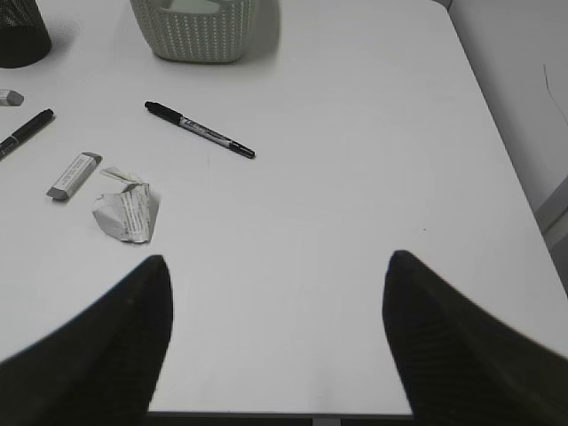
Estimate the real-world distance between the spot at pixel (x=414, y=107) and the spot at pixel (x=258, y=57). About 203mm.
I'd like the distance from the camera to the spot at pixel (x=258, y=57). Approximately 555mm.
By how much does the camera's distance to the spot at pixel (x=414, y=107) exceed its distance to the spot at pixel (x=143, y=343)? by 416mm
When you look at this picture and think about how far things are from the camera, which would you say is nearer, the spot at pixel (x=422, y=221) or the spot at pixel (x=92, y=393)? That's the spot at pixel (x=92, y=393).
What's the distance between the spot at pixel (x=422, y=221) and the spot at pixel (x=469, y=134)? About 142mm, straight-line.
Camera-to-spot at pixel (x=469, y=134) range? The spot at pixel (x=469, y=134) sits about 490mm away.
